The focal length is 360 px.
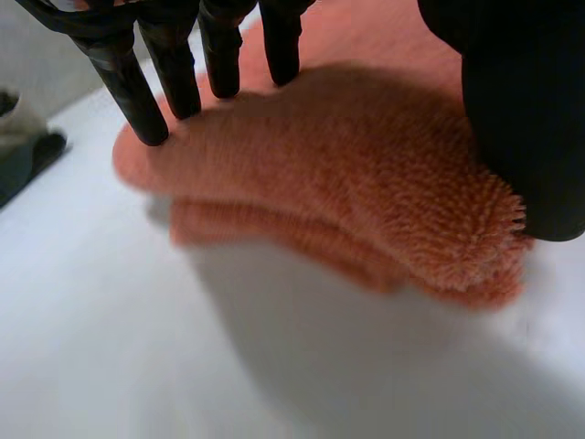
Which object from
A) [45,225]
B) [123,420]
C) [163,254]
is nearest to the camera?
[123,420]

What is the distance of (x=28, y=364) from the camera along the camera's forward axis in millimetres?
180

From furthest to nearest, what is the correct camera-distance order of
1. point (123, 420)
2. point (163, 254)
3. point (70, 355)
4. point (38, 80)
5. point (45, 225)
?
point (38, 80)
point (45, 225)
point (163, 254)
point (70, 355)
point (123, 420)

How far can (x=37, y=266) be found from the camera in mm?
240

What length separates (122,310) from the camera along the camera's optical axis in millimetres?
187

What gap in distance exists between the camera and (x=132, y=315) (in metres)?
0.183

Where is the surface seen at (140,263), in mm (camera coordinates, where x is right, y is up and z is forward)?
(-89, -24, 208)

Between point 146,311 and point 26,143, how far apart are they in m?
0.312

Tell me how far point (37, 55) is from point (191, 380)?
610 mm

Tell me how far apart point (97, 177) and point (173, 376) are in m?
0.213

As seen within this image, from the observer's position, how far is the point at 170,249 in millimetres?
210

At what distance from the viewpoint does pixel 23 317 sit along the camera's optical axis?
20.8 centimetres

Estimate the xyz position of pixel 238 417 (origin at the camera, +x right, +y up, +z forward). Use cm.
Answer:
(-2.1, -7.4, 13.5)

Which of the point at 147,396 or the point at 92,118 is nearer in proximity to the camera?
the point at 147,396

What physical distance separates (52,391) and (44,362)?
22 millimetres

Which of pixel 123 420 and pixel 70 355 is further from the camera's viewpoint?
pixel 70 355

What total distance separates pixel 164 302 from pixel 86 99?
20.93 inches

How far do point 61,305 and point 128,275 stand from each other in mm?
43

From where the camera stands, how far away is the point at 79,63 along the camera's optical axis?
56.9 centimetres

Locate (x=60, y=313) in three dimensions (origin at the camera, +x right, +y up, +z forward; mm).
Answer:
(-131, -51, 200)

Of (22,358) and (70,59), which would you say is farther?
(70,59)

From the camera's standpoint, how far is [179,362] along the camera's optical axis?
15.9 centimetres

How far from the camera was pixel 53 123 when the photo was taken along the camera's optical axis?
1.774 feet
